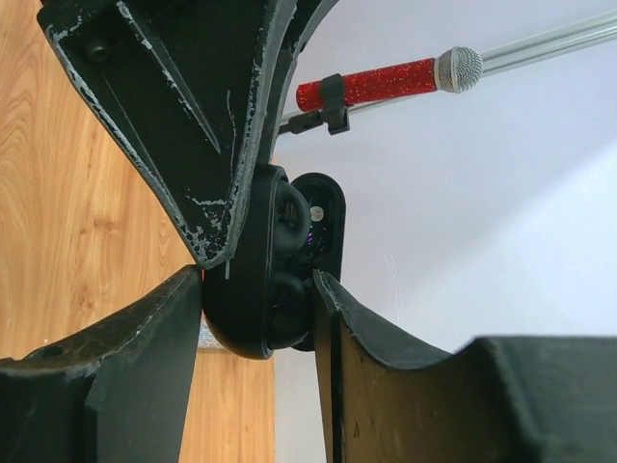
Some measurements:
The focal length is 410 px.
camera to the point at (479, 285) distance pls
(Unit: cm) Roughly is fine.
About 69 centimeters.
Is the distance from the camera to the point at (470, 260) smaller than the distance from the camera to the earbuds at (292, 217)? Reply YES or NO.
NO.
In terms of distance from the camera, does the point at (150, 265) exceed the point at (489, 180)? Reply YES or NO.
NO.
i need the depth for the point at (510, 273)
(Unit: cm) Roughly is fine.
About 68 centimeters.
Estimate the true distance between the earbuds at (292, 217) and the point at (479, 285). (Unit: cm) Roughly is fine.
About 62 centimeters.
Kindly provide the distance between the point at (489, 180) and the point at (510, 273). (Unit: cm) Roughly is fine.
About 16 centimeters.
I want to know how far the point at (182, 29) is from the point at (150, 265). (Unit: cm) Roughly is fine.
About 43 centimeters.
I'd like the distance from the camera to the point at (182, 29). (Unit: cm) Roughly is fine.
About 12 centimeters.
